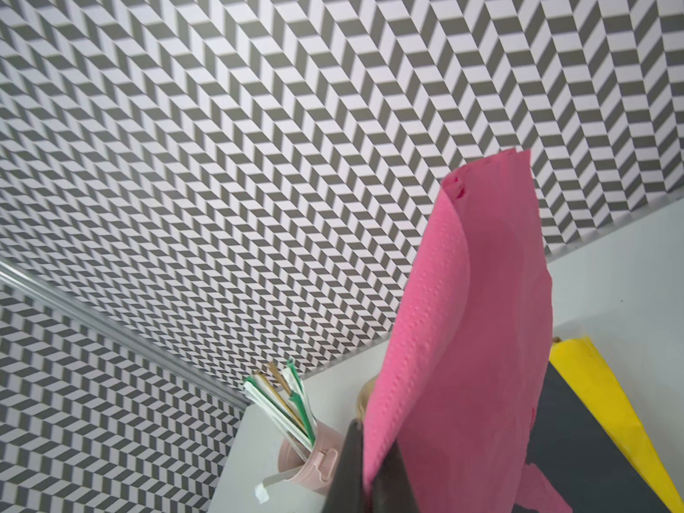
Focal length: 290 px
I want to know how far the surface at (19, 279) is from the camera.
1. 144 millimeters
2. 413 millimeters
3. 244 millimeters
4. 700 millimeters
4

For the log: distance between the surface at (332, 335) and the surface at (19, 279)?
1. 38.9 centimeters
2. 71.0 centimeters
2

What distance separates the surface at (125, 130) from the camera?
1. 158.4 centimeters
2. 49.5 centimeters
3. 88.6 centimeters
2

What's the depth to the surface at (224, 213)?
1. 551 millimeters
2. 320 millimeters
1

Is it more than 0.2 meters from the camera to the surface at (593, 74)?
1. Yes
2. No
1

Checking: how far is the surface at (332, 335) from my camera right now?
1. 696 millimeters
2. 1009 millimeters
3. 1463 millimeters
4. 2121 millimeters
1

